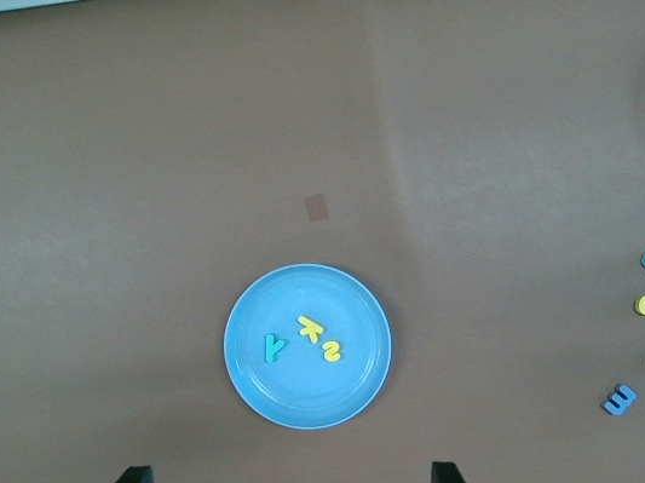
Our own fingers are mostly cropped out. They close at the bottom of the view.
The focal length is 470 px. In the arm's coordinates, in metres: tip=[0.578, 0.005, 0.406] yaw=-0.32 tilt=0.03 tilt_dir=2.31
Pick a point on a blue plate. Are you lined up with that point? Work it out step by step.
Blue plate: at (309, 332)
Where the gripper would land: (326, 323)
Offset right in the picture ≈ -0.022 m
Offset up in the picture ≈ -0.010 m
Picture right, in the arm's axes = (cos(yaw), sin(yaw)) = (cos(-0.32), sin(-0.32)) = (0.949, -0.315)
Picture up, in the arm's axes = (-sin(yaw), cos(yaw)) = (0.315, 0.949)
Move = offset right · picture right + offset up · picture up = -0.022 · (0.949, -0.315) + (-0.010) · (0.315, 0.949) = (-0.024, -0.003) m
New position = tip + move = (0.578, 0.005) + (-0.024, -0.003) = (0.554, 0.002) m
Length of the move = √((-0.024)² + (-0.003)²) = 0.024 m
Lined up (within 0.02 m)? 0.024 ≥ 0.02, so no
